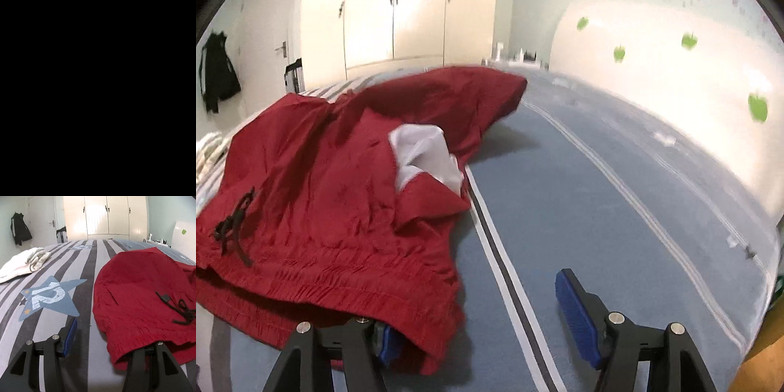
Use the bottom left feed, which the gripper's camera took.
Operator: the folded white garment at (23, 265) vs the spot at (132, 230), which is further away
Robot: spot at (132, 230)
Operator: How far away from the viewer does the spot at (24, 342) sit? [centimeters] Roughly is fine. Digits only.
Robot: 11
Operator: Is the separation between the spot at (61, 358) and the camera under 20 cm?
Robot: Yes.
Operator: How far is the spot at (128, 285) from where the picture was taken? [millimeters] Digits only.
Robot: 190
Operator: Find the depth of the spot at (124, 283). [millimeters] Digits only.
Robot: 194
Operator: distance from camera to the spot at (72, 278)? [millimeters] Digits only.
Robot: 257
